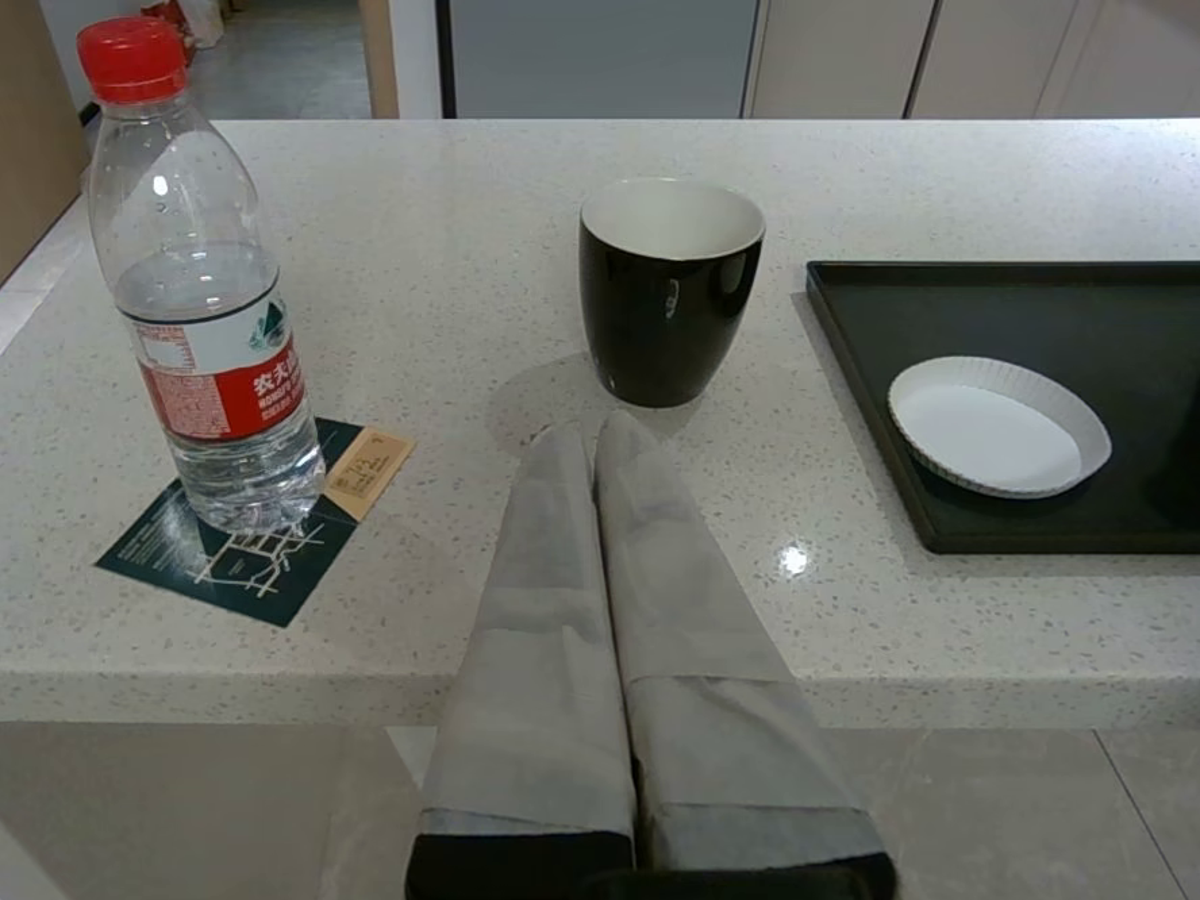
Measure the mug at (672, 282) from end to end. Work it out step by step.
Physical span ≈ 12.3 cm
Edges: (672, 179), (672, 406)
Apparent span = 406 − 179 = 227 px
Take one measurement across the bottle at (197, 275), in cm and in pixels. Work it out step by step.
Physical span ≈ 5.9 cm
Edges: (114, 300), (270, 254)
Apparent span = √((270 − 114)² + (300 − 254)²) = 163 px
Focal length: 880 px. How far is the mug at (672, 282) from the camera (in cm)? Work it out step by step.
Distance = focal length × physical span ÷ apparent span = 880 × 12.3 ÷ 227 = 47.7 cm
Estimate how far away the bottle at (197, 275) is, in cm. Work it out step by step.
Distance = focal length × physical span ÷ apparent span = 880 × 5.9 ÷ 163 = 31.9 cm
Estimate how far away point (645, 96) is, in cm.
189.6
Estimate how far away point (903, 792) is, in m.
1.211
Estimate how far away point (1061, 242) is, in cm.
62.0
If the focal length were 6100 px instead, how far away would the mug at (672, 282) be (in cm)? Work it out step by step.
Distance = focal length × physical span ÷ apparent span = 6100 × 12.3 ÷ 227 = 330.5 cm
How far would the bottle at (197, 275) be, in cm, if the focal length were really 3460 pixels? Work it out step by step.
Distance = focal length × physical span ÷ apparent span = 3460 × 5.9 ÷ 163 = 125.2 cm
